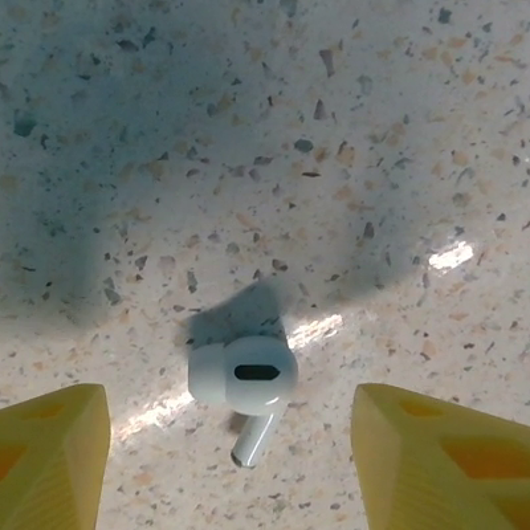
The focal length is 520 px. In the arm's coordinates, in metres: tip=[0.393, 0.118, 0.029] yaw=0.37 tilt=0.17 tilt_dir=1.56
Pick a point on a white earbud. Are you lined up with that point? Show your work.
White earbud: at (248, 374)
Where the gripper would land: (226, 384)
Offset right in the image: about 0.004 m
Offset up in the image: about 0.002 m
Image right, in the arm's axes = (cos(yaw), sin(yaw)) = (cos(0.37), sin(0.37)) = (0.932, 0.362)
Image up, in the arm's axes = (-sin(yaw), cos(yaw)) = (-0.362, 0.932)
Move = offset right * image right + offset up * image up = 0.004 * (0.932, 0.362) + 0.002 * (-0.362, 0.932) = (0.003, 0.003) m
Target = tip + move = (0.393, 0.118) + (0.003, 0.003) = (0.396, 0.121) m
Distance to move = sqrt(0.003^2 + 0.003^2) = 0.004 m
Lined up (within 0.02 m)? 0.004 < 0.02, so yes
